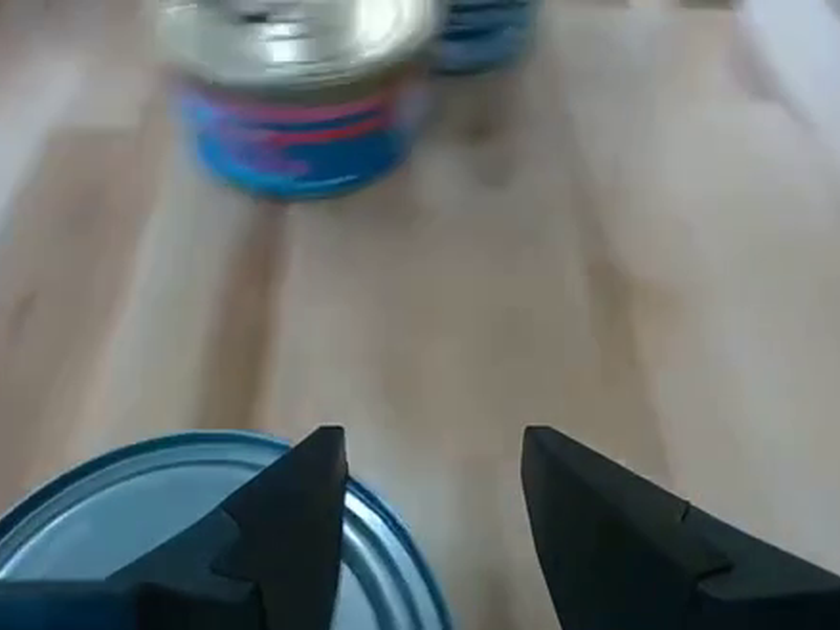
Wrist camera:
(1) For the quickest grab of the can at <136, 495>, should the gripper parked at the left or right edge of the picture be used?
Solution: left
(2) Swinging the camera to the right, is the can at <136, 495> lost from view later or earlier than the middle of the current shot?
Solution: earlier
